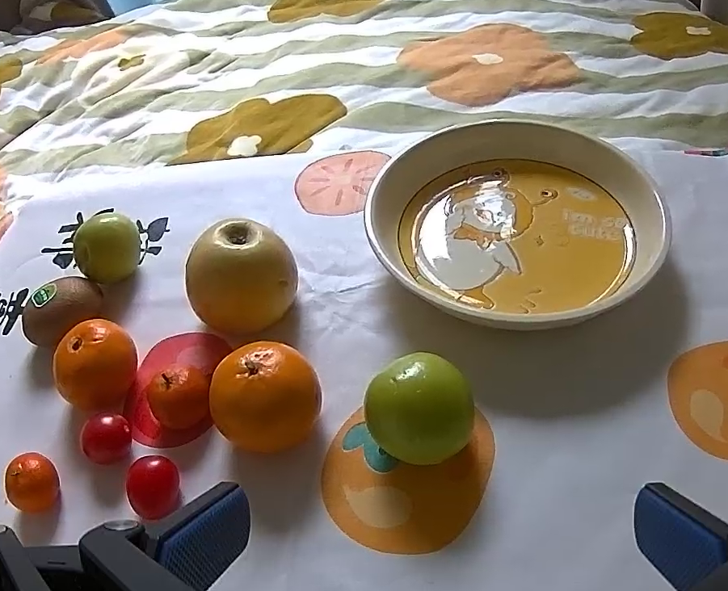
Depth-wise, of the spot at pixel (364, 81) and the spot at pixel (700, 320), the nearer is the spot at pixel (700, 320).
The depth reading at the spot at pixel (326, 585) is 0.266 metres.
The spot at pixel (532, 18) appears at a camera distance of 0.988 metres.
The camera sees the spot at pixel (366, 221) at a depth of 0.377 metres.
